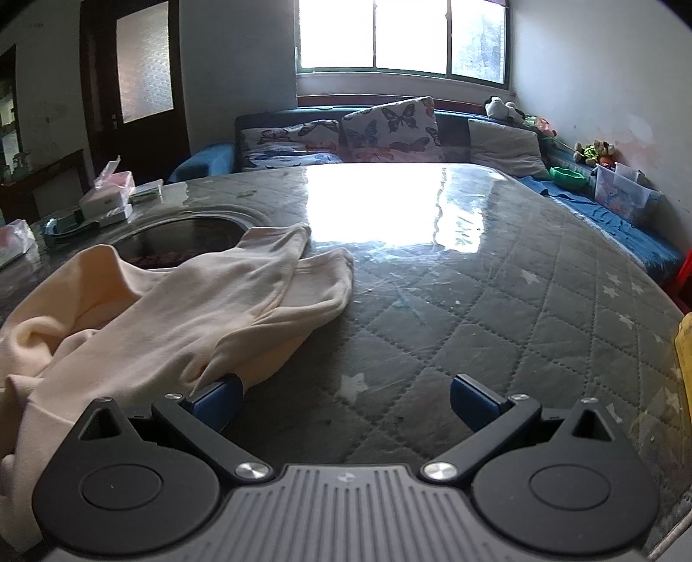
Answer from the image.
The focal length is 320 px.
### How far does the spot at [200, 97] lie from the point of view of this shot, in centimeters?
From the lens, the spot at [200, 97] is about 170.5 centimeters away.

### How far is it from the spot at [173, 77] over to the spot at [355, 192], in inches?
From the spot at [173, 77] to the spot at [355, 192] it is 88.3 inches.

